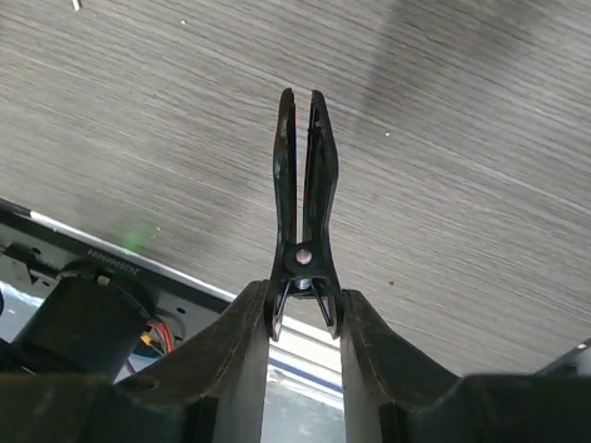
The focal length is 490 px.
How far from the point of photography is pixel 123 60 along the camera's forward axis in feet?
0.665

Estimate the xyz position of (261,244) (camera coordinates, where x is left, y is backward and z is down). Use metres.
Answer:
(0.018, -0.260, 0.012)

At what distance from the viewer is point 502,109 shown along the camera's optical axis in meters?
0.167

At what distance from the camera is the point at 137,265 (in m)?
0.312

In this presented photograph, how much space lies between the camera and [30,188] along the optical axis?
28.8cm

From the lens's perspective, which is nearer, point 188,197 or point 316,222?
point 316,222

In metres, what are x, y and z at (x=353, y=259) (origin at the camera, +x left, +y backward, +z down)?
(-0.030, -0.247, 0.019)

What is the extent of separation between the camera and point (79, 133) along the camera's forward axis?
242 mm

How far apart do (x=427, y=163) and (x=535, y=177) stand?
0.132ft

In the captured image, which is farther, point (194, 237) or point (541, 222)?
point (194, 237)

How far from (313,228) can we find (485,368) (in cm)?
19.6

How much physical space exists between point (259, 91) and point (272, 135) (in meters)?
0.020

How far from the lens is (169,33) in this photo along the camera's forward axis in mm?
187

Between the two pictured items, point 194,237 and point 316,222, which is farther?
point 194,237

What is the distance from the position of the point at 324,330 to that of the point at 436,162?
15.0 cm

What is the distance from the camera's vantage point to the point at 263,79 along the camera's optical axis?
188 millimetres

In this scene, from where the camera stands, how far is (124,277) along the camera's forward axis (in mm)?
307

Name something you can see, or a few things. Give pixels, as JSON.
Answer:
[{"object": "black clip", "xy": [303, 187]}]
